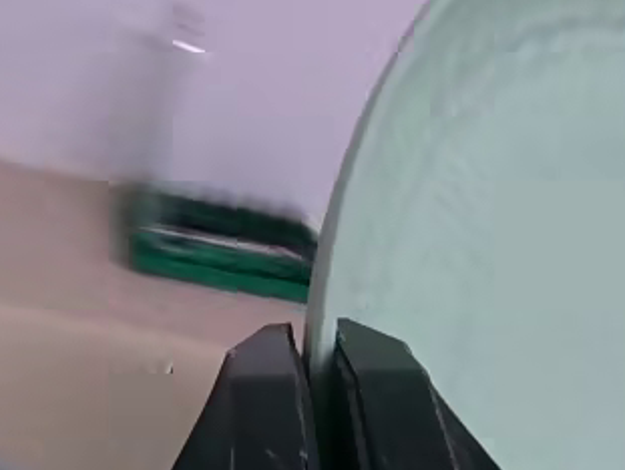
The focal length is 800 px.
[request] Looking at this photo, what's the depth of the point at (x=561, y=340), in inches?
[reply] 5.6 in.
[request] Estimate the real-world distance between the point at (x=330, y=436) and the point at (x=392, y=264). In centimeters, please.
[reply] 4.8 cm.
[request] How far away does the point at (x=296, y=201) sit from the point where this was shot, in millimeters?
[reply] 671 mm.
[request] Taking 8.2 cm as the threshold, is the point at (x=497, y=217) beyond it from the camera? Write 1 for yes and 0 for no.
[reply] 1
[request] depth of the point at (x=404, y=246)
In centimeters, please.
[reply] 12.6 cm.
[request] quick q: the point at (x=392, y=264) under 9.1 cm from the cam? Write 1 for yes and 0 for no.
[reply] 0
